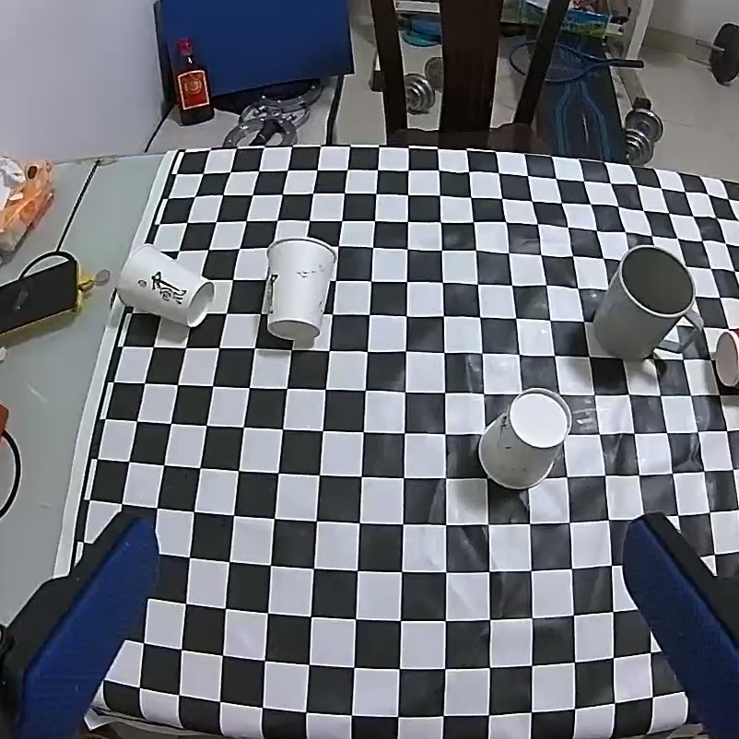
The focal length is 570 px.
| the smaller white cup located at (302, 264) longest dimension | 4.0 inches |
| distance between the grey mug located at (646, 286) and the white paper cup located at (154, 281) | 19.5 inches |
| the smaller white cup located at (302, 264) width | 2.3 inches |
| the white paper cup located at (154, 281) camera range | 21.0 inches |
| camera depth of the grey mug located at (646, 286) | 20.8 inches |
